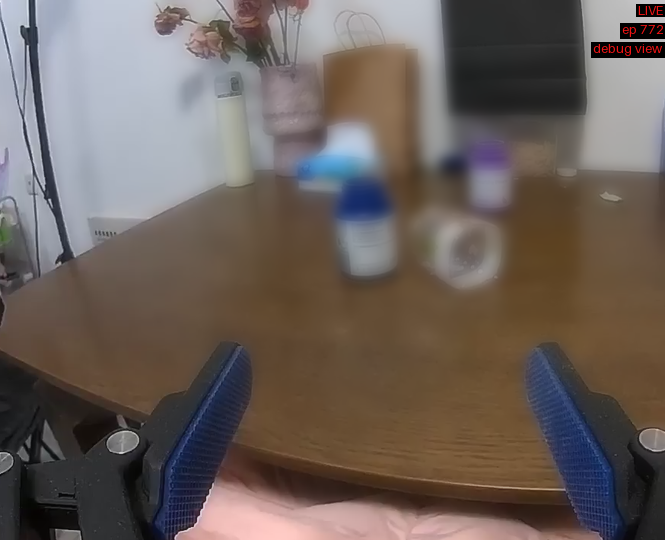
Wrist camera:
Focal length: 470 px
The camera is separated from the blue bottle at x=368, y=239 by 459 millimeters.
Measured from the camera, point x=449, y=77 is 762 millimeters away.
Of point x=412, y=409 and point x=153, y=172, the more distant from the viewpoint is point x=153, y=172.
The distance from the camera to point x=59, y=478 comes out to 73 millimeters.
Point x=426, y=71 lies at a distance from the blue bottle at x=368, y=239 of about 579 millimeters.
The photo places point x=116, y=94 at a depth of 1214 millimeters.
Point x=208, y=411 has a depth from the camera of 89 millimeters.
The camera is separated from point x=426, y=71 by 877 millimeters.
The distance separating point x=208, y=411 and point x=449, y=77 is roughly 801 millimeters.
